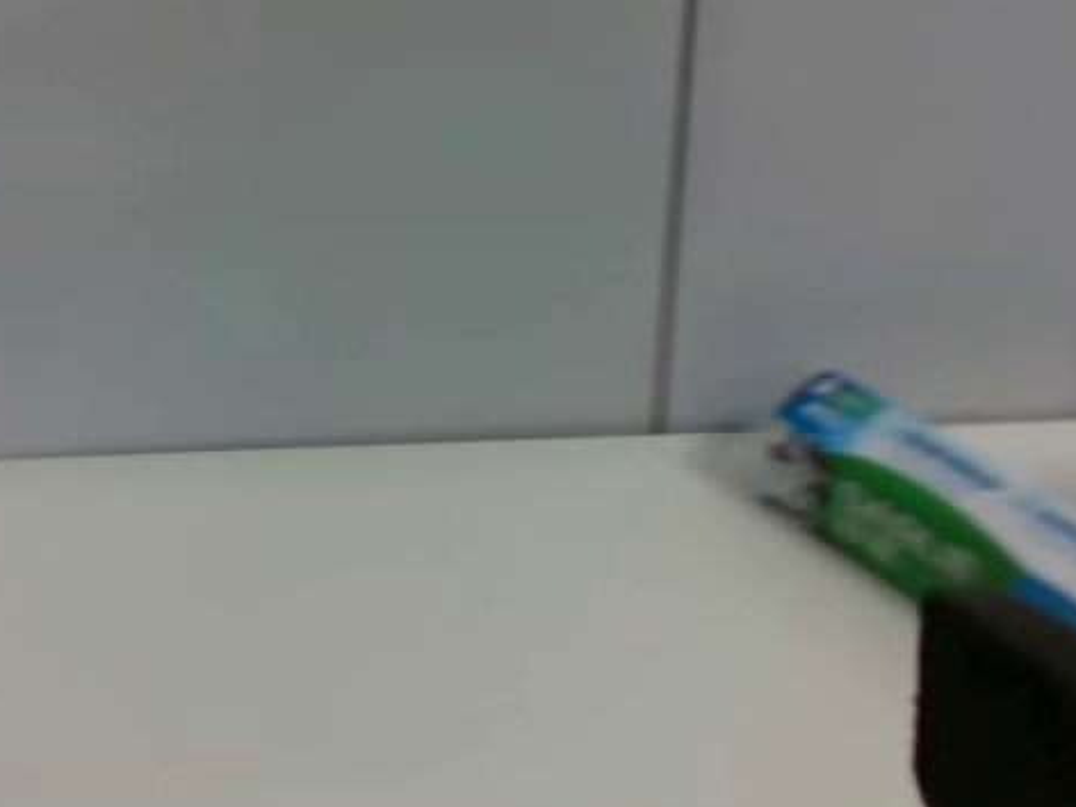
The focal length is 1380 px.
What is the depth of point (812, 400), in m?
0.63
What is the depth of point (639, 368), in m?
0.67
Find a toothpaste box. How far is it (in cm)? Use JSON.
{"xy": [954, 516], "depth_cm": 57.2}
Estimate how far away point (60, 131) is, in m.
0.59
